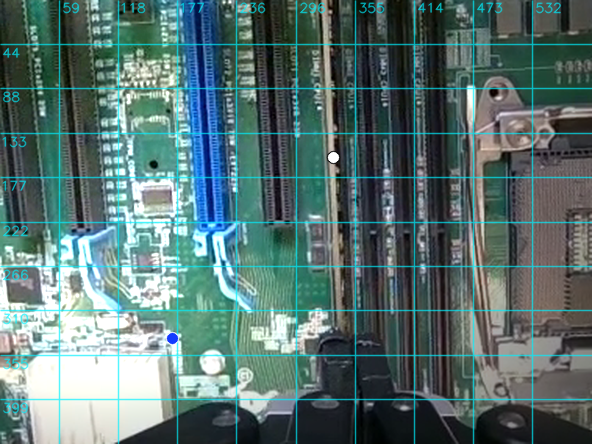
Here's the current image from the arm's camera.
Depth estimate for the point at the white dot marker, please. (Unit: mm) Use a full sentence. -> From where the picture was taken, the point at the white dot marker is about 185 mm away.
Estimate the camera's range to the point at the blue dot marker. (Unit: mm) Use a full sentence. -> The point at the blue dot marker has a depth from the camera of 204 mm.
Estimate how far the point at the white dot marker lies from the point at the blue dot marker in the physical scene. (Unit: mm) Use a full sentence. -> As the crow flies, the point at the blue dot marker to the point at the white dot marker is 80 mm.
